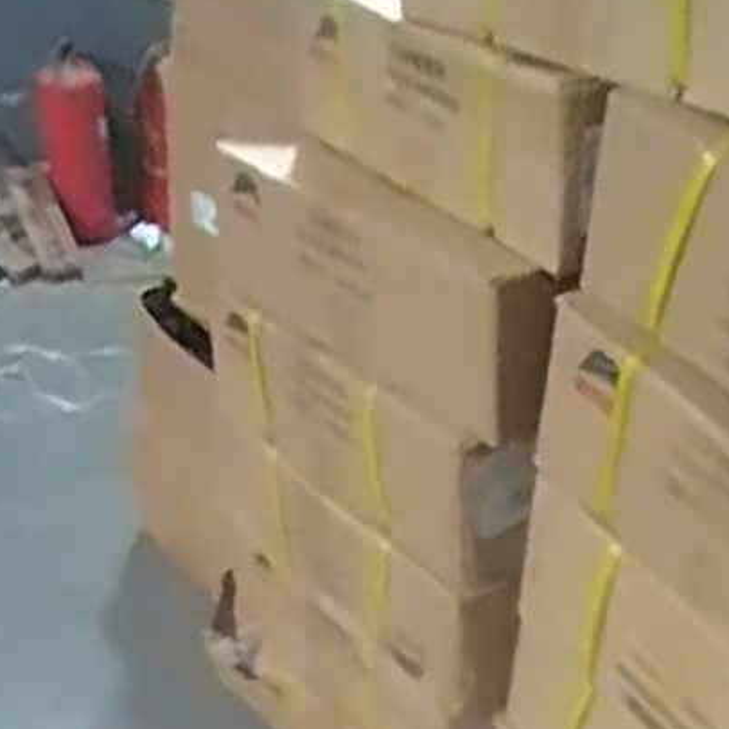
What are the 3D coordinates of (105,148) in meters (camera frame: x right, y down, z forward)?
(-0.514, -0.427, 2.871)

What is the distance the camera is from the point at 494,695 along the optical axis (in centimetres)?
133.5

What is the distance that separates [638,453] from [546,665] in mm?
292

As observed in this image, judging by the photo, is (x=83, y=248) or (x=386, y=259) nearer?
(x=386, y=259)

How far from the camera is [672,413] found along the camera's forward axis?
3.260 ft

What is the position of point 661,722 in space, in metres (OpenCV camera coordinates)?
(0.233, 0.281, 1.074)

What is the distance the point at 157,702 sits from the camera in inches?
72.12

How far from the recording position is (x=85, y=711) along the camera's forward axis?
1.850 meters

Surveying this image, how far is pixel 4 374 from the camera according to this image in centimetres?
244.6

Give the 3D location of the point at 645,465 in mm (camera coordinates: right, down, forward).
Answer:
(205, 74, 1014)

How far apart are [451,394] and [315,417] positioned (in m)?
0.211

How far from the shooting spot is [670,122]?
104.3 cm

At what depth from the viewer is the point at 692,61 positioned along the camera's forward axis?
1.009m

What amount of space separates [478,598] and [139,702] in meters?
0.704

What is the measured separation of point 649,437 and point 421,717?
547 millimetres

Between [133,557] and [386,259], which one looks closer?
[386,259]

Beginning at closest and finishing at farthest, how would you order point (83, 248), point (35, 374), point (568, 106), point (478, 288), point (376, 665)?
point (568, 106), point (478, 288), point (376, 665), point (35, 374), point (83, 248)

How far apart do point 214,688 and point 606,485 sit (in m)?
0.852

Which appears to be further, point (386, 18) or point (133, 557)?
point (133, 557)

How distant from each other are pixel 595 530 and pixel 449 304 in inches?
9.66

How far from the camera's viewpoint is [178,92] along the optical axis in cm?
183.2

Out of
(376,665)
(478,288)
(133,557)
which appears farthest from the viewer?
(133,557)

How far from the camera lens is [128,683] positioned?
1.867 m
